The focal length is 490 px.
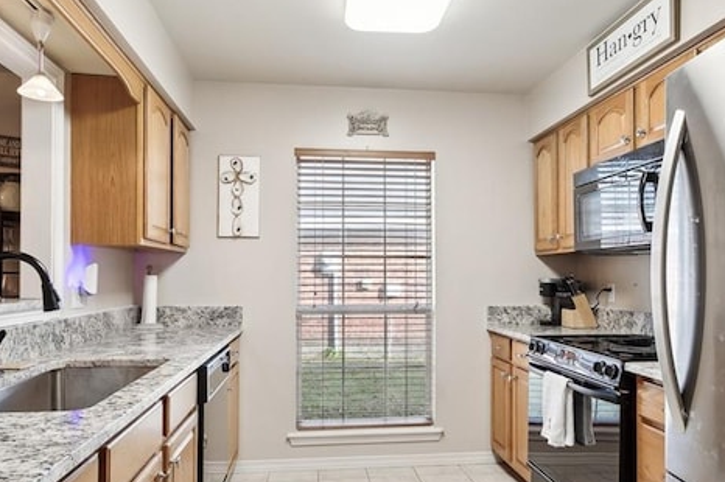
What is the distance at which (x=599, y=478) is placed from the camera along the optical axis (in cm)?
195

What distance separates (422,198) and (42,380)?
244 centimetres

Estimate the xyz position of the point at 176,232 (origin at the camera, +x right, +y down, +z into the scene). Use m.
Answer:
(-1.09, -0.05, 2.85)

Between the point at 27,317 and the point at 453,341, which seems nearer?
the point at 27,317

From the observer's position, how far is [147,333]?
2.70 metres

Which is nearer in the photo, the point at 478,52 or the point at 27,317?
the point at 27,317

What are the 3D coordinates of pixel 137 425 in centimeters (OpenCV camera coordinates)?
(-60, 49, 127)

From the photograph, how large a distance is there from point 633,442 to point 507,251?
68.6 inches

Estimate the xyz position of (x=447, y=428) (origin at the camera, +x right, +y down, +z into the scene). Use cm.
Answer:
(58, 128, 325)

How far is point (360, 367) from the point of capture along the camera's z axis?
3272 millimetres

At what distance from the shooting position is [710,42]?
1.98 metres

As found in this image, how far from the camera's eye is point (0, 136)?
2.13 metres

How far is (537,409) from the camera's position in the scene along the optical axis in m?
2.50

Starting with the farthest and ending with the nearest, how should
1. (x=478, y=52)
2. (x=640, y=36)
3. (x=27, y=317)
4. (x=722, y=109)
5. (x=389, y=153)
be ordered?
(x=389, y=153) > (x=478, y=52) > (x=640, y=36) > (x=27, y=317) > (x=722, y=109)

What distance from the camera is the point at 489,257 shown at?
134 inches

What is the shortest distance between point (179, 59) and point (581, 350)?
264 centimetres

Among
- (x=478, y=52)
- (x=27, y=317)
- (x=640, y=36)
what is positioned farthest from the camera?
(x=478, y=52)

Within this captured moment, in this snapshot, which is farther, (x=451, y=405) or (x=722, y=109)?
(x=451, y=405)

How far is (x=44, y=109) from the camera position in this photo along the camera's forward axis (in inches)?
85.1

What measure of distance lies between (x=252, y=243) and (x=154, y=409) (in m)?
1.86

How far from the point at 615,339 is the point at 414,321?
130 centimetres

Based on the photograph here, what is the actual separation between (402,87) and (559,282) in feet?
5.51

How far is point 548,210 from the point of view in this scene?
323cm
